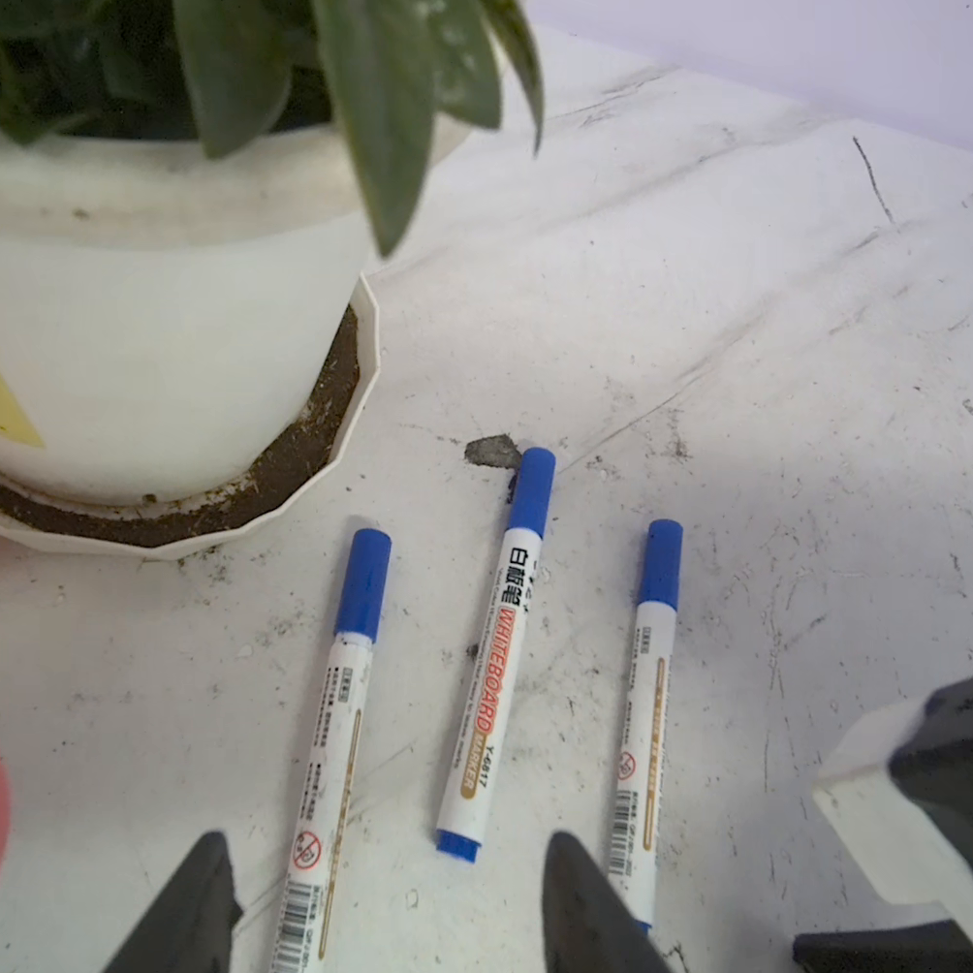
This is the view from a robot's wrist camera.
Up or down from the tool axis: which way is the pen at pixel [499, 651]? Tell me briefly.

It's down in the gripper's frame.

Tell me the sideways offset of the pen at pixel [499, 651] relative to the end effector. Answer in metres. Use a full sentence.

The off-center distance of the pen at pixel [499, 651] from the gripper centerline is 0.033 m right.

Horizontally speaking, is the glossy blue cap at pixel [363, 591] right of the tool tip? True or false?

false

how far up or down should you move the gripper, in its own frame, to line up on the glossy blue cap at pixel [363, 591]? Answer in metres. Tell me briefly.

Shift 0.031 m down.

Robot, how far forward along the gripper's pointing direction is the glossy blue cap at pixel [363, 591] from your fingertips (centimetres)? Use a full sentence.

Measured along the approach axis, the fingertips are short of the glossy blue cap at pixel [363, 591] by 11.2 cm.

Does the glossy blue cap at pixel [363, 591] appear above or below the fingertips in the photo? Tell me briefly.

In the photo, the glossy blue cap at pixel [363, 591] is above the fingertips.

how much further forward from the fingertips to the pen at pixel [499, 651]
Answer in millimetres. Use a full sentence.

The fingertips would draw level with the pen at pixel [499, 651] after a forward move of 107 mm.

